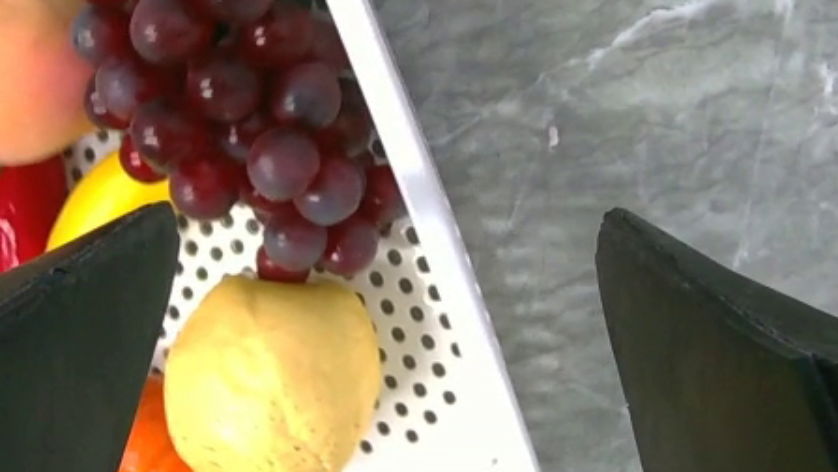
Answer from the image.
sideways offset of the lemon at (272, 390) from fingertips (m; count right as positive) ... -0.037
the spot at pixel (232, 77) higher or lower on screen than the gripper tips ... higher
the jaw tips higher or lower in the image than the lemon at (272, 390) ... higher
